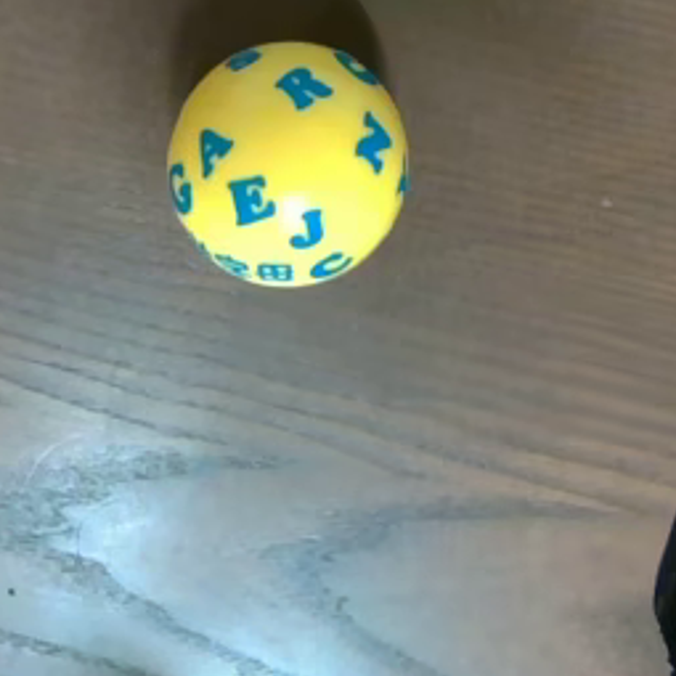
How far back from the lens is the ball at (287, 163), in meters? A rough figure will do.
That's 0.21 m.

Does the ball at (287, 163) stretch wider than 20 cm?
No

